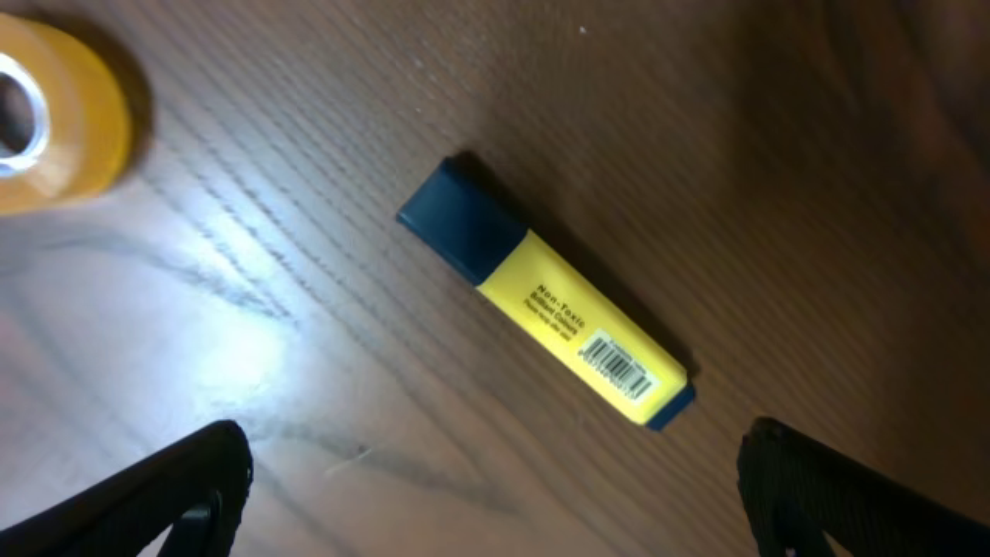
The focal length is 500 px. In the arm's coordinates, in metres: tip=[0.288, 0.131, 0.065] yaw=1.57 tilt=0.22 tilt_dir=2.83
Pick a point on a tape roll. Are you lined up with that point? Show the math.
Tape roll: at (67, 146)
Spot straight below the gripper: (475, 326)
Offset right in the picture ≈ -0.115 m
Offset up in the picture ≈ 0.059 m
Picture right, in the arm's axes = (cos(yaw), sin(yaw)) = (cos(1.57), sin(1.57)) = (0.001, 1.000)
Picture up, in the arm's axes = (-sin(yaw), cos(yaw)) = (-1.000, 0.001)
Move = offset right * picture right + offset up * picture up = -0.115 * (0.001, 1.000) + 0.059 * (-1.000, 0.001) = (-0.059, -0.115) m
Goal = tip + move = (0.288, 0.131) + (-0.059, -0.115) = (0.229, 0.016) m
Length of the move = sqrt((-0.059)^2 + (-0.115)^2) = 0.129 m
Lined up (within 0.02 m)? 0.129 >= 0.02, so no
